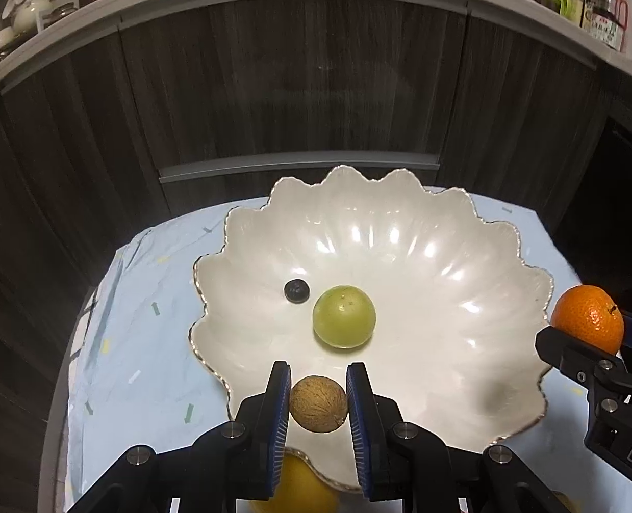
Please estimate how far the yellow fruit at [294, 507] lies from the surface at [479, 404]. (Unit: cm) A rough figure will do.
15
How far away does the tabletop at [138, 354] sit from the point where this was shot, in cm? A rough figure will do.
24
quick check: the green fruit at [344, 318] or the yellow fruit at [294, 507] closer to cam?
yellow fruit
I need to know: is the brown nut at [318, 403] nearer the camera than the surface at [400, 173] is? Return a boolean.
True
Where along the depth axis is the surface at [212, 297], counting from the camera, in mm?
217
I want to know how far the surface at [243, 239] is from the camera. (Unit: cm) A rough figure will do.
26
